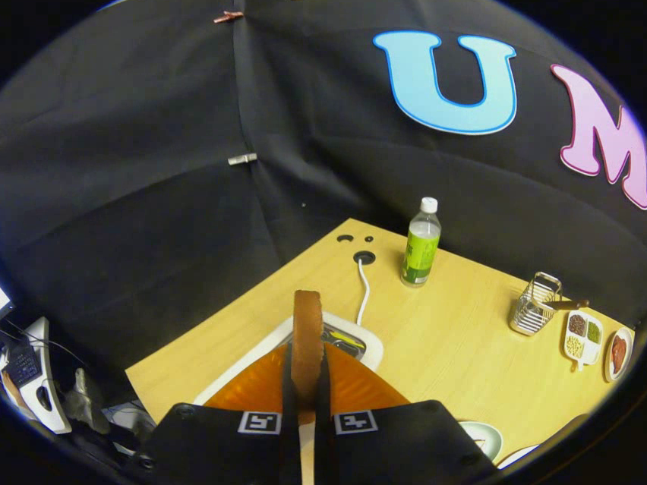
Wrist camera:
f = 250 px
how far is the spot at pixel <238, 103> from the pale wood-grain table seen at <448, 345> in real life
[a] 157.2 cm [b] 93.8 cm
b
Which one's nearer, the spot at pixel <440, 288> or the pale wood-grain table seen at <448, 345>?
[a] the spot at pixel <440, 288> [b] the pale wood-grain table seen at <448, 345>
b
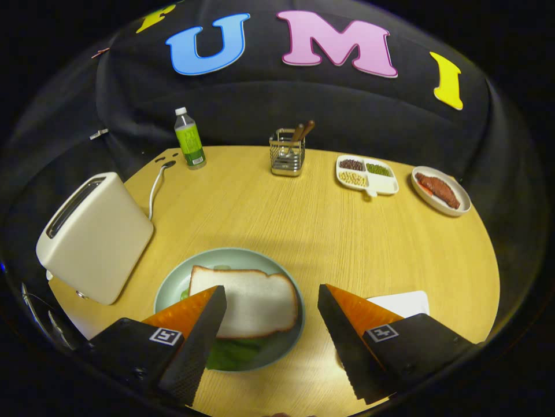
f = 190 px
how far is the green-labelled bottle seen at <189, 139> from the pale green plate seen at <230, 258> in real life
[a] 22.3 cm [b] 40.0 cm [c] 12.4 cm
b
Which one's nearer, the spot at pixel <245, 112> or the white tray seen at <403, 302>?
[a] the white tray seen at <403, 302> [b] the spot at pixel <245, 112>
a
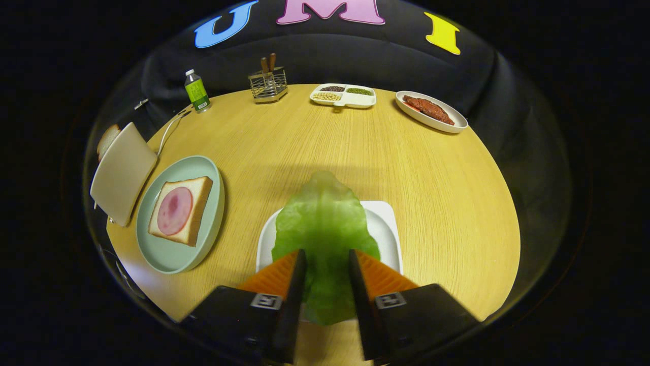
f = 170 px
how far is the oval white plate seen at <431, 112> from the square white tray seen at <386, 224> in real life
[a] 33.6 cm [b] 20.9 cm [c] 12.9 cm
a
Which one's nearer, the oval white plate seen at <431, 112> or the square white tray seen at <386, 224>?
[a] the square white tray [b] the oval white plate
a
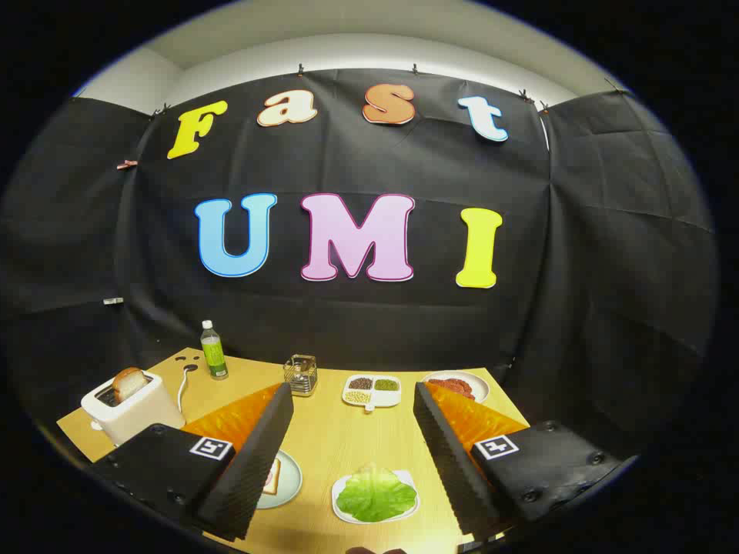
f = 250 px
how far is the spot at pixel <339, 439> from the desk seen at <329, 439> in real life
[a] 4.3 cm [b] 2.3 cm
b
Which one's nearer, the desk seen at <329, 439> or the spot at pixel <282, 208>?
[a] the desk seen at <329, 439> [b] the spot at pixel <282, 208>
a
